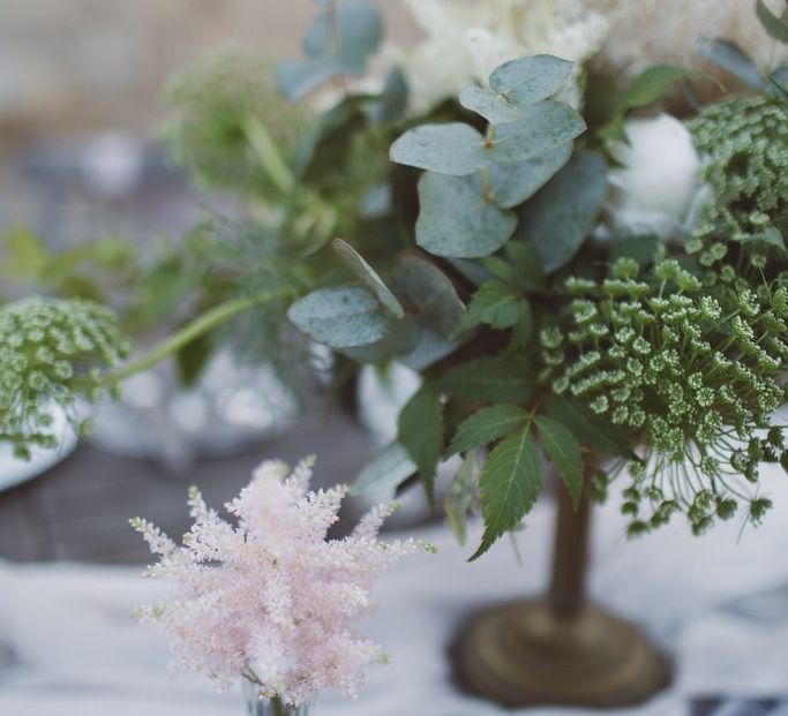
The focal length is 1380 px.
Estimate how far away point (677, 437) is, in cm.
51.4
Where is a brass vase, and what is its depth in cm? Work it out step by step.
Position in the image: (558, 639)
Edge pixels: (457, 639), (648, 641)
Apparent size = sqrt((648 - 457)^2 + (641 - 639)^2) = 191 px
True size: about 9.8 cm
Depth = focal length * true size / apparent size = 1380 * 9.8 / 191 = 70.8 cm
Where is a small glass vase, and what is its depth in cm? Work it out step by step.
Position in the image: (270, 703)
Edge pixels: (244, 696), (313, 714)
Apparent size = sqrt((313 - 244)^2 + (714 - 696)^2) = 71 px
True size: about 2.8 cm
Depth = focal length * true size / apparent size = 1380 * 2.8 / 71 = 54.4 cm
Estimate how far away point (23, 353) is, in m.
0.570
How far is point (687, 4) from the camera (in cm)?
59.6
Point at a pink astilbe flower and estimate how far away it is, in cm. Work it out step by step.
Position in the image: (272, 586)
Edge pixels: (136, 611), (427, 549)
Apparent size = sqrt((427 - 136)^2 + (611 - 549)^2) = 298 px
True size: about 10.8 cm
Depth = focal length * true size / apparent size = 1380 * 10.8 / 298 = 50.0 cm
